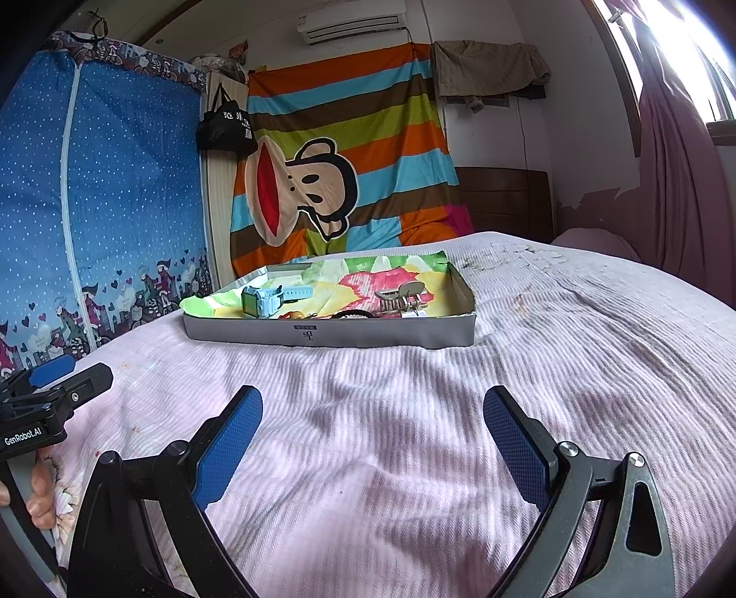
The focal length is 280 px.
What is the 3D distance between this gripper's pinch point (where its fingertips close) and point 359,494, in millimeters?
66

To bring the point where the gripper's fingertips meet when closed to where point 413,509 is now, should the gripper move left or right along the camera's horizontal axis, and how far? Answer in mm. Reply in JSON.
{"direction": "right", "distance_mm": 22}

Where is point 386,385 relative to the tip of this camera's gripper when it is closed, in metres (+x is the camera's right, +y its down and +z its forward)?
(0.012, 0.022, 0.083)

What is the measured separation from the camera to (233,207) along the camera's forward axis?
4.623 ft

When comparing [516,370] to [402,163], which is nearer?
[516,370]

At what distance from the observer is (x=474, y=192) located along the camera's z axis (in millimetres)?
1528

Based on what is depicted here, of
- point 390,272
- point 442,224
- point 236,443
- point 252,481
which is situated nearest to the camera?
point 236,443

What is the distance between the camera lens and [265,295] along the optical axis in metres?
0.343

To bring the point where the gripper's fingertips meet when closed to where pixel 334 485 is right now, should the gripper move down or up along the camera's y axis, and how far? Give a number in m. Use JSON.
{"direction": "down", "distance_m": 0.063}

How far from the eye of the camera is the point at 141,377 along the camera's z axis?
0.214m

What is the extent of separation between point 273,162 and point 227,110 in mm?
446

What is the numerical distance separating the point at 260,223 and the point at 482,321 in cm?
141.2

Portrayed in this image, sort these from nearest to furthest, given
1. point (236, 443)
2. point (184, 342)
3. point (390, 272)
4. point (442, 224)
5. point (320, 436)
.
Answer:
1. point (236, 443)
2. point (320, 436)
3. point (184, 342)
4. point (390, 272)
5. point (442, 224)

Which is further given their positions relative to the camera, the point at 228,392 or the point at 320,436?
the point at 228,392

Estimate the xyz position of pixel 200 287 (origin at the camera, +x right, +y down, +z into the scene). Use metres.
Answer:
(-0.782, -0.105, 1.134)

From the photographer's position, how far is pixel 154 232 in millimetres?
841

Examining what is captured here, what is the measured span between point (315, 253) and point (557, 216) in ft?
4.935

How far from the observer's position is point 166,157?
0.829 m

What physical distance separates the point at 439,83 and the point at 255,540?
202.5 centimetres

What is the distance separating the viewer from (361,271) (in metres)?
0.486

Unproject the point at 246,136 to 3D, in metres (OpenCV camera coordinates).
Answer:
(-0.654, -0.917, 1.187)

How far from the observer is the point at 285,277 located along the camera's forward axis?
520 millimetres

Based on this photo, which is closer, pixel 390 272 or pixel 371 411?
pixel 371 411

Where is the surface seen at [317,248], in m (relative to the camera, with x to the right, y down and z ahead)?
(-0.271, -0.320, 1.423)

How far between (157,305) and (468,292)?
3.531 feet

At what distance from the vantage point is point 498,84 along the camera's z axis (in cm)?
121.7

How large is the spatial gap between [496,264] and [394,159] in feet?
4.260
